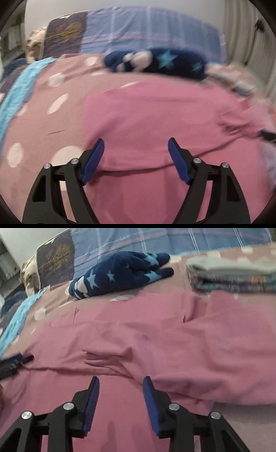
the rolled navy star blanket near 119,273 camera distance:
0.282 m.
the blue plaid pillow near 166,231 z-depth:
0.639 m.
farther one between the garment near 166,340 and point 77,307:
Point 77,307.
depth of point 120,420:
0.130 m.
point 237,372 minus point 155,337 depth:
-0.083 m.
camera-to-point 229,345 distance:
0.133 m.
